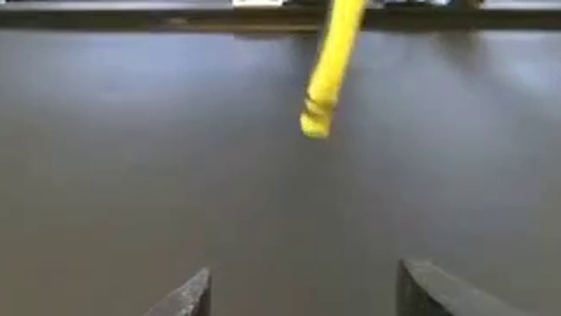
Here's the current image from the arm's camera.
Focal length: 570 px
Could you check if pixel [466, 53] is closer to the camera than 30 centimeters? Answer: No.
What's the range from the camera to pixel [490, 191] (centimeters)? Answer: 33.8 centimeters.
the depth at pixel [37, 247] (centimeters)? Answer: 29.1 centimeters.
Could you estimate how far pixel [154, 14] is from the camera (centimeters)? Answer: 55.8 centimeters.
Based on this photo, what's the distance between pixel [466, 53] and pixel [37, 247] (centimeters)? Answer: 38.2 centimeters.
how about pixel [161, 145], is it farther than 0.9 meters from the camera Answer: No.
